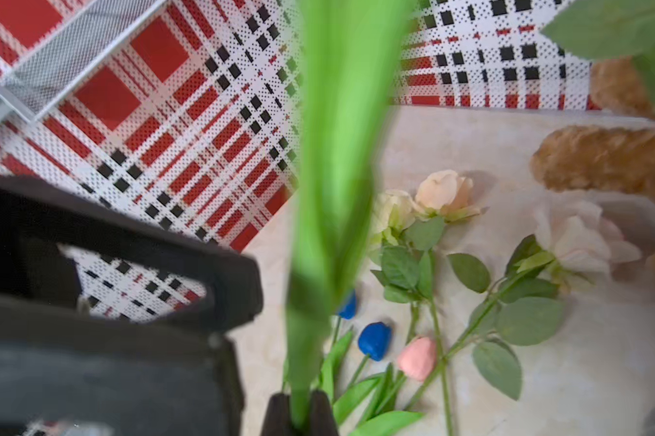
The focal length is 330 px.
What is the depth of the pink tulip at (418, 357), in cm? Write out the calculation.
True span ≈ 4.5 cm
Edges: (406, 375), (432, 339)
Span in the image = sqrt((432 - 406)^2 + (375 - 339)^2) = 44 px
Distance = focal length * true span / span in the image = 330 * 4.5 / 44 = 33.8 cm
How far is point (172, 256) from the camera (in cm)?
8.6
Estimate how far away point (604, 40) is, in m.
0.128
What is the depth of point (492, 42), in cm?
49.6
